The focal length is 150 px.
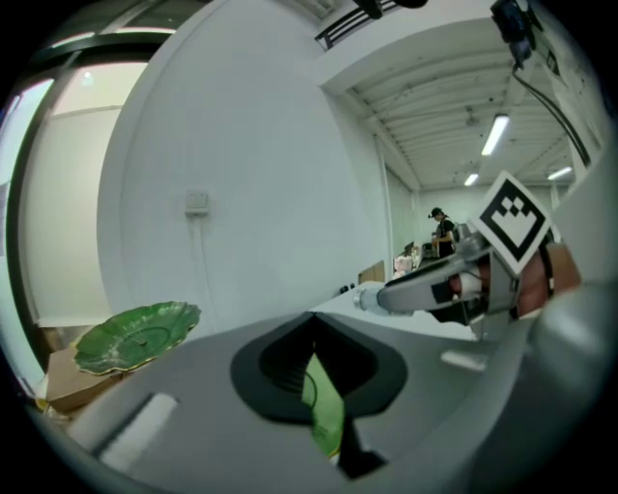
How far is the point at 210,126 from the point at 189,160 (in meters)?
0.18

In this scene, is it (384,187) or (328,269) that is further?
(384,187)

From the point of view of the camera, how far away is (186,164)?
400 millimetres

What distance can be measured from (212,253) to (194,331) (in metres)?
0.31

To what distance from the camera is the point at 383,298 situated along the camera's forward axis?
14.0 centimetres

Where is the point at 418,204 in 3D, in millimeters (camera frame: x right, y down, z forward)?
(3740, -1233, 4236)

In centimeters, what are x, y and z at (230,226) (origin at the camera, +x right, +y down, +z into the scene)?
(-30.8, -5.3, 52.3)

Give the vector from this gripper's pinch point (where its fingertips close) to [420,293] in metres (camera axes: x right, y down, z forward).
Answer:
(0.096, -0.003, 0.003)

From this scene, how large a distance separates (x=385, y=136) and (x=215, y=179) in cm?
227.9

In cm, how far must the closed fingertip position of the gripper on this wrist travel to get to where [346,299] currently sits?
66.1

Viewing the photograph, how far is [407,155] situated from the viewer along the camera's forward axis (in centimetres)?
248.1

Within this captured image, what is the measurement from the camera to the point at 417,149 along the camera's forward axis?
2168mm

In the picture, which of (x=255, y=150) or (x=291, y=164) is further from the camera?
(x=291, y=164)

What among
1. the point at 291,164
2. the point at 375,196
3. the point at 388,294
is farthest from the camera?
the point at 375,196

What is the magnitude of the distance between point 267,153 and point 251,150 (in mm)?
84

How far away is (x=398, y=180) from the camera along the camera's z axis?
3.06 m

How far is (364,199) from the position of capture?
1293 millimetres

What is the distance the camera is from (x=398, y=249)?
9.145 ft

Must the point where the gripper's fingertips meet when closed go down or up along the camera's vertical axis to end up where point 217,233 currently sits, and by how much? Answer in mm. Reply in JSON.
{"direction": "up", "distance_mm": 79}

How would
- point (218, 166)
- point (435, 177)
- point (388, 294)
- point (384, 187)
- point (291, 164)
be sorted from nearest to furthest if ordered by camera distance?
1. point (388, 294)
2. point (218, 166)
3. point (291, 164)
4. point (384, 187)
5. point (435, 177)

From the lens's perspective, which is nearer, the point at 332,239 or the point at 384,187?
the point at 332,239

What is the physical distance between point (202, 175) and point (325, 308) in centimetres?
75.7

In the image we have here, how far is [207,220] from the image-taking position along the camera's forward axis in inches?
18.30

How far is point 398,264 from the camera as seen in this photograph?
9.060 feet

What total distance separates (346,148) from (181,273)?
1.39m

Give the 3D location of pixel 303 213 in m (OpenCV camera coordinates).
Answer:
(-0.032, -0.142, 0.777)

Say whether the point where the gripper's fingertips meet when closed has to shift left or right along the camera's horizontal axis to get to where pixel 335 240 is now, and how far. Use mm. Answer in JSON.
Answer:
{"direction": "right", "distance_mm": 165}
